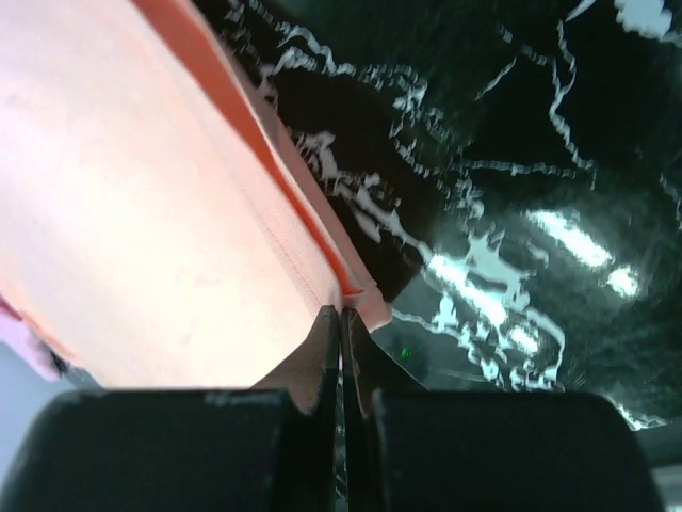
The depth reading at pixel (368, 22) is 13.8 centimetres.
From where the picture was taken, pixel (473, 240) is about 16.3 centimetres away.
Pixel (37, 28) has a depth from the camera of 22.3 centimetres.
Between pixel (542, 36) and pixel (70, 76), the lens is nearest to pixel (542, 36).
